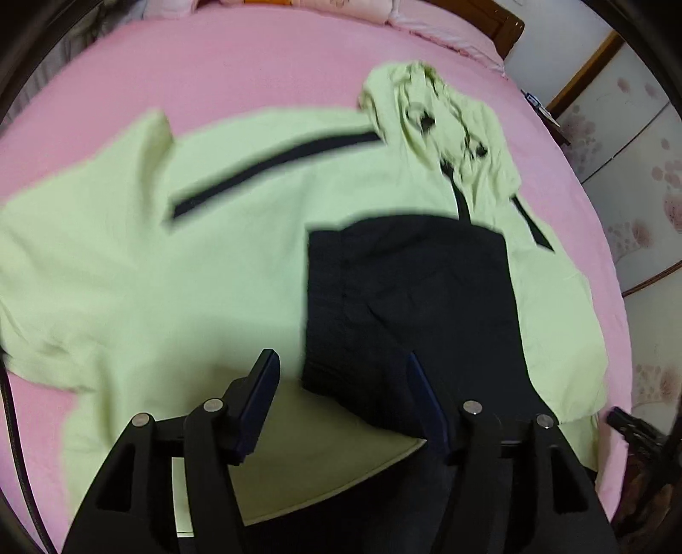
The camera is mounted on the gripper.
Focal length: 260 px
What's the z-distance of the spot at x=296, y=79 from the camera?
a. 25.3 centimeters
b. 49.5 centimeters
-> a
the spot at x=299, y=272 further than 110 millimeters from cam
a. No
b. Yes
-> b
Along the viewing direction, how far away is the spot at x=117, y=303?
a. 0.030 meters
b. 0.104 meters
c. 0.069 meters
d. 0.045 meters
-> b
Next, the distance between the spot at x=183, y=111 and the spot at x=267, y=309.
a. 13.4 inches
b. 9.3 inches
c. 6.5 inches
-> b
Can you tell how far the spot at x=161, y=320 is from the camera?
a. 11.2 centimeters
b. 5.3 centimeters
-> a
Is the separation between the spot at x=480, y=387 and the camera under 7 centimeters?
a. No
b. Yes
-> a
